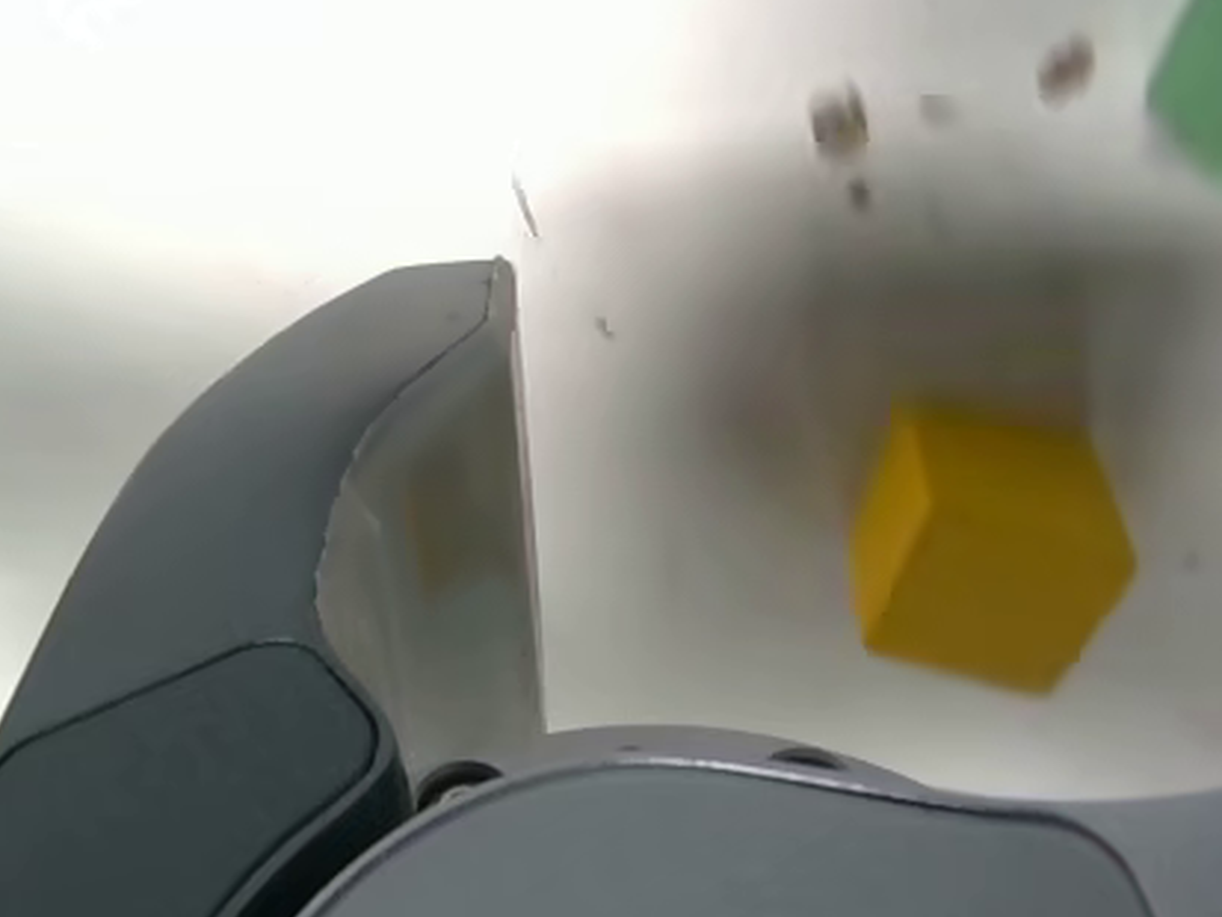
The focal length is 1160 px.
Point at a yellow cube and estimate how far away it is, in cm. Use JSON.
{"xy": [995, 557], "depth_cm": 22.1}
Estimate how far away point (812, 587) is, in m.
0.282
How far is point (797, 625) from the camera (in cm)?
28.9
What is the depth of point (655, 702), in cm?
31.3
